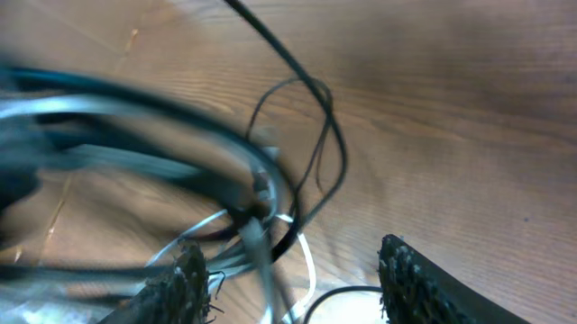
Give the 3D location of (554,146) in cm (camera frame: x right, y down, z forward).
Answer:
(23.6, -1.3, 25.5)

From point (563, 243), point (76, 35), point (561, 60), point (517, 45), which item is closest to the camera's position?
point (563, 243)

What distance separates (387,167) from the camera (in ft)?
1.084

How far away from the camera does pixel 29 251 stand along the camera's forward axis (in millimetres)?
737

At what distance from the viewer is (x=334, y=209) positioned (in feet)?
1.151

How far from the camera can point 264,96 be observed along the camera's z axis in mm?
472

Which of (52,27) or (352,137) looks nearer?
(352,137)

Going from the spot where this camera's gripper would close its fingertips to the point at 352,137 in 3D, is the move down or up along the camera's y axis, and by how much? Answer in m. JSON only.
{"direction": "up", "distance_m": 0.064}

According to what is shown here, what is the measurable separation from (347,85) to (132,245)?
48.3 centimetres

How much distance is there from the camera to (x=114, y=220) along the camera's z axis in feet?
2.003

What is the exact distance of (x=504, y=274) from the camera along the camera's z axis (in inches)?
9.78

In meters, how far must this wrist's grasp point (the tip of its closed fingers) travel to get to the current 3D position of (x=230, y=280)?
0.347

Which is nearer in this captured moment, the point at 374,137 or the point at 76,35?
the point at 374,137

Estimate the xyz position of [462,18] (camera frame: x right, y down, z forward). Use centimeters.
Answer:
(20.3, -16.3, 33.2)

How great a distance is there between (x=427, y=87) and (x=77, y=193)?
821mm

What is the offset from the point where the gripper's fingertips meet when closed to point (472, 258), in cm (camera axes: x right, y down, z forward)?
(17.0, 5.5, 16.9)

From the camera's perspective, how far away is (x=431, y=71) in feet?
1.096

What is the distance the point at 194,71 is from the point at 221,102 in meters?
0.135

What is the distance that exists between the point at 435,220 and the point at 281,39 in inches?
14.38

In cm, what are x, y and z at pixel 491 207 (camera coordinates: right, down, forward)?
(19.0, 4.3, 26.7)

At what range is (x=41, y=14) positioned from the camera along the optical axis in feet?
2.209

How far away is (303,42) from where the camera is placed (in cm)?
46.0

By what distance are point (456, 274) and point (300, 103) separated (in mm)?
282

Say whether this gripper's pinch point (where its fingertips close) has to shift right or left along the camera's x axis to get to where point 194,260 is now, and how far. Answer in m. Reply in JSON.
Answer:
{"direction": "left", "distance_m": 0.027}

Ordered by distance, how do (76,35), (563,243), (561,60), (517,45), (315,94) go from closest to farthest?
(563,243), (561,60), (517,45), (315,94), (76,35)

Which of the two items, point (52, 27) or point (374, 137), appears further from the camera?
point (52, 27)

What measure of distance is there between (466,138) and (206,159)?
381 mm
